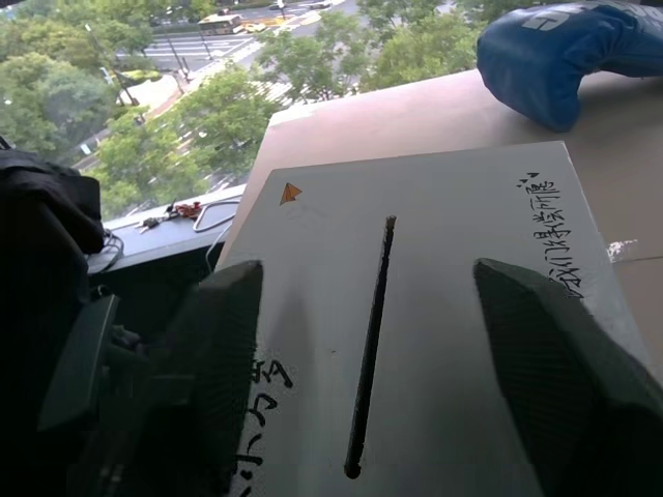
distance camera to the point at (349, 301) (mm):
124
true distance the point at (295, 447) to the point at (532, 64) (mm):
374
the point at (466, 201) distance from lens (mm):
150
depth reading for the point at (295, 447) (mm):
96
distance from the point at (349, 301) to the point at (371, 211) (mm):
47
